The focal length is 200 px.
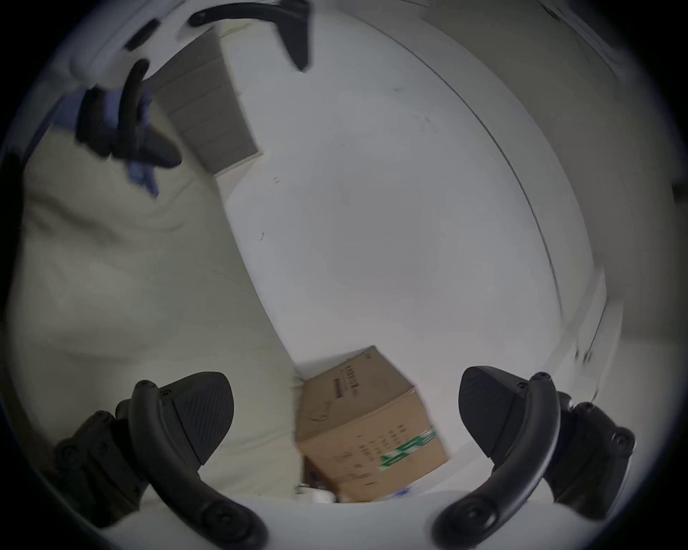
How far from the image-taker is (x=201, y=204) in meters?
0.79

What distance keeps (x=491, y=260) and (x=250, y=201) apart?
188.9cm

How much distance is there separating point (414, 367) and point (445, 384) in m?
0.33

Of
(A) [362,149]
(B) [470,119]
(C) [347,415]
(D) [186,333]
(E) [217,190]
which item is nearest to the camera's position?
(D) [186,333]

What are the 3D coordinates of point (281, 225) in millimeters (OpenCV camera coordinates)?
(-397, -320, 1243)

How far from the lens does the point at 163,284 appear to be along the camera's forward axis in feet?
1.22

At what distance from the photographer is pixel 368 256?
127.8 cm

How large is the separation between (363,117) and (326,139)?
1.479 ft

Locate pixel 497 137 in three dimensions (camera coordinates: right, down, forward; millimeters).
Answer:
(1825, -1637, 1579)

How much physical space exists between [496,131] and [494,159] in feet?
1.72

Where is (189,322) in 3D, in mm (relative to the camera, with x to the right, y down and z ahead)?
(-401, 123, 421)

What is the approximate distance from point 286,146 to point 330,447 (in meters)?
1.81

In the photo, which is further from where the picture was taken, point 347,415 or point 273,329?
point 273,329

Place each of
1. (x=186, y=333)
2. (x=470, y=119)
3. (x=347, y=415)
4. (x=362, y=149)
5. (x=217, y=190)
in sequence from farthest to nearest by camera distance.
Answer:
(x=470, y=119) > (x=362, y=149) > (x=217, y=190) > (x=347, y=415) > (x=186, y=333)

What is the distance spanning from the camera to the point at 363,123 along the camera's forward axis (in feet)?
4.67

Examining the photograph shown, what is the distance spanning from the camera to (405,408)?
60.6cm

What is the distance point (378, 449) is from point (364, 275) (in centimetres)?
94.6

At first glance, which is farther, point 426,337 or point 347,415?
point 426,337

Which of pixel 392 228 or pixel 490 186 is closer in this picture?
pixel 392 228

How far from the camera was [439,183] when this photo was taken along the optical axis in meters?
1.42

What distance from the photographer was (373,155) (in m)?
1.38

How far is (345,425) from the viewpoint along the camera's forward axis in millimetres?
607

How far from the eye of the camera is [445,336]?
126.9 centimetres
